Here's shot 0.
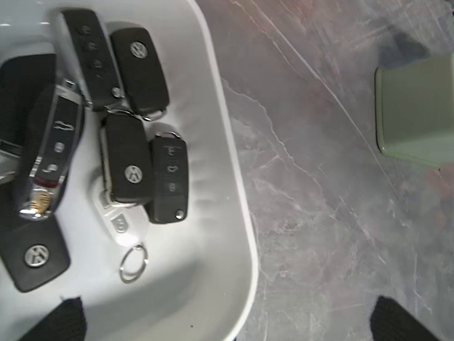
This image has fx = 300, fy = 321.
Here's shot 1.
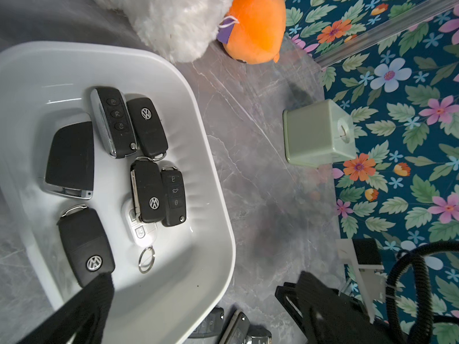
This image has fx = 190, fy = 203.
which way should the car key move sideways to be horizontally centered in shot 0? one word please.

right

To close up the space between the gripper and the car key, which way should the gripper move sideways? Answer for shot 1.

left

